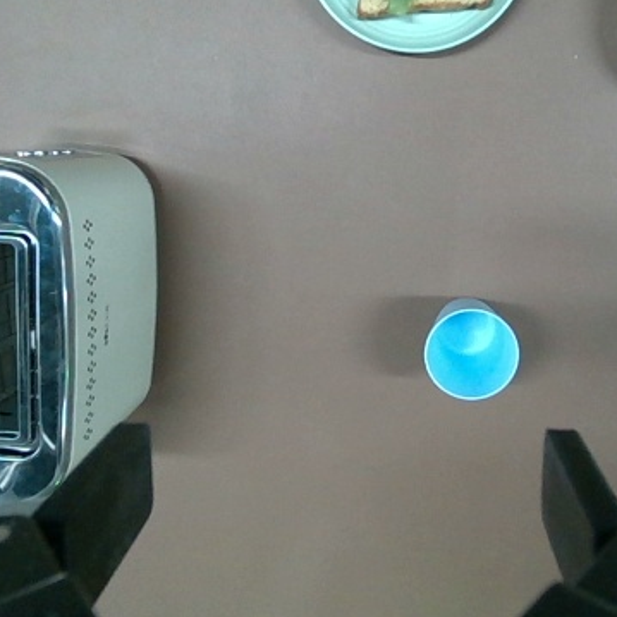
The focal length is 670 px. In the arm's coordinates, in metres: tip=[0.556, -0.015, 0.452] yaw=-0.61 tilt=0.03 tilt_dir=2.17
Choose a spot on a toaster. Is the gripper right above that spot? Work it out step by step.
Toaster: at (38, 236)
Spot straight below the gripper: (395, 242)
Error right in the image ≈ -0.236 m
Error up in the image ≈ 0.030 m
Image right, in the arm's axes = (cos(yaw), sin(yaw)) = (cos(-0.61), sin(-0.61)) = (0.820, -0.573)
Image up, in the arm's axes = (-sin(yaw), cos(yaw)) = (0.573, 0.820)
Move = error right × image right + error up × image up = -0.236 × (0.820, -0.573) + 0.030 × (0.573, 0.820) = (-0.176, 0.160) m
Target = tip + move = (0.556, -0.015) + (-0.176, 0.160) = (0.380, 0.145) m
Distance to move = √((-0.176)² + 0.160²) = 0.238 m
Lined up (within 0.02 m)? 0.238 ≥ 0.02, so no
